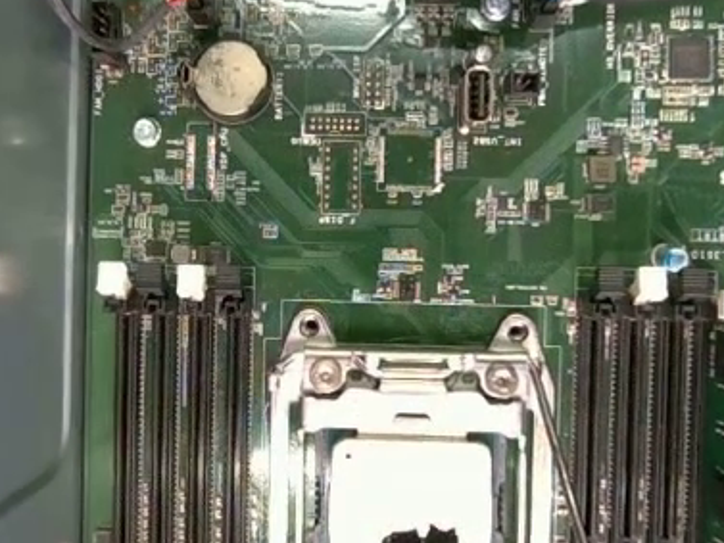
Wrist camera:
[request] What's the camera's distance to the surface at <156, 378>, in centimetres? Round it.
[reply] Roughly 20 centimetres.
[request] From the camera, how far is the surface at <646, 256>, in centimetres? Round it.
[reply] The camera is 21 centimetres from the surface at <646, 256>.
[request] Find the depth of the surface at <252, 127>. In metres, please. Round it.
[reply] 0.21 metres, roughly.
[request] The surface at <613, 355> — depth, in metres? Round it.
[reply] Its depth is about 0.20 metres.
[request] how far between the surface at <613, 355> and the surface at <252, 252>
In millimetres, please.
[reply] Estimated: 100 millimetres.
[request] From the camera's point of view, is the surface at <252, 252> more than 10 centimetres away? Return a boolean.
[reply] true
